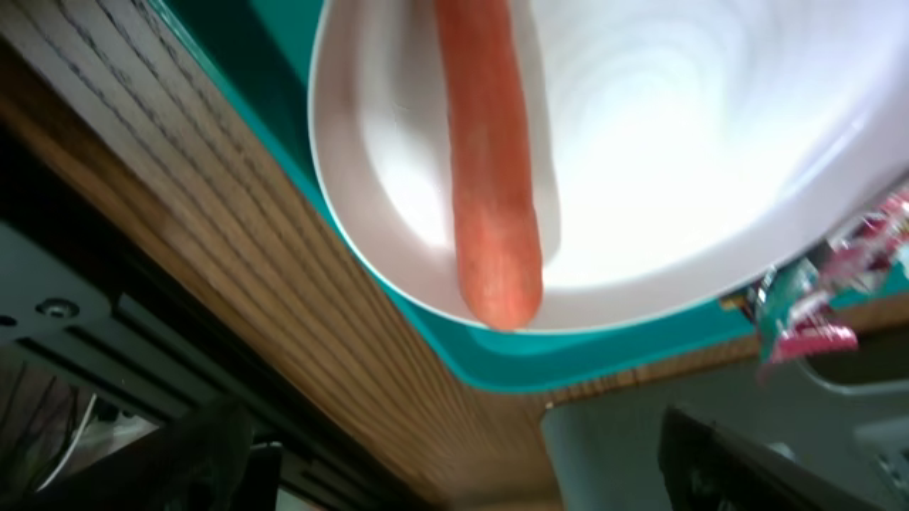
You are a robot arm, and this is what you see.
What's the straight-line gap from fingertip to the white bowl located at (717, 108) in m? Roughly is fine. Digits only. 0.13
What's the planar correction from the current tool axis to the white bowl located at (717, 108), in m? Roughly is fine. right 0.09, then up 0.05
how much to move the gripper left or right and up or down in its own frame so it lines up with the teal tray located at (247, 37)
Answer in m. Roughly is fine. left 0.05, then up 0.07
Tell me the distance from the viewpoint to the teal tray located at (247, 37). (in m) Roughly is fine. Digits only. 0.11
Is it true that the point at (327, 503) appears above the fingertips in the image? no
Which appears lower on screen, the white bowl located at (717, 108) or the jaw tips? the jaw tips
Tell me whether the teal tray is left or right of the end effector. left
